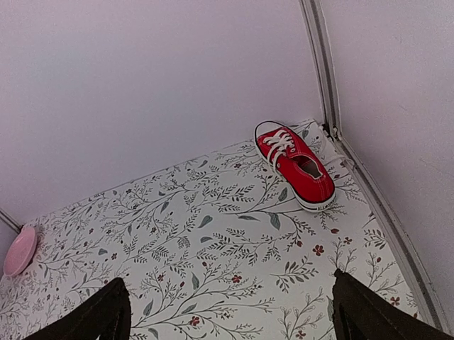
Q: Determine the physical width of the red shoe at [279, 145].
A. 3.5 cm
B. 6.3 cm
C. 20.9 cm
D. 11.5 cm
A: B
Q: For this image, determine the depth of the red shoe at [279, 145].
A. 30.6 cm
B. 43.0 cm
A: B
